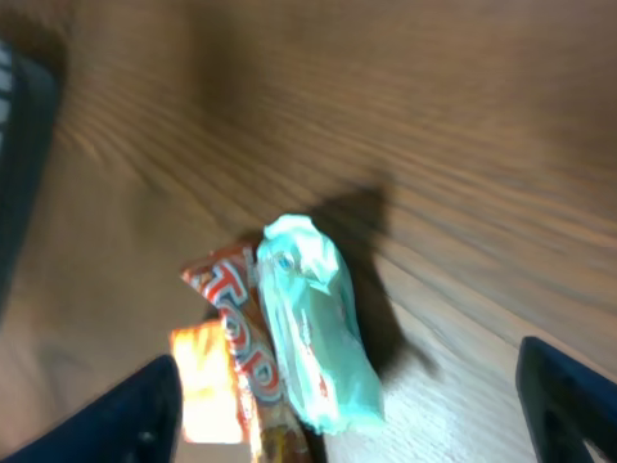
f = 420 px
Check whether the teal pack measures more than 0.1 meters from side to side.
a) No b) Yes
a
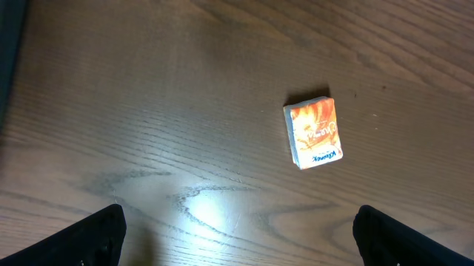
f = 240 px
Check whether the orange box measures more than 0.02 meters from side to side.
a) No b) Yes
b
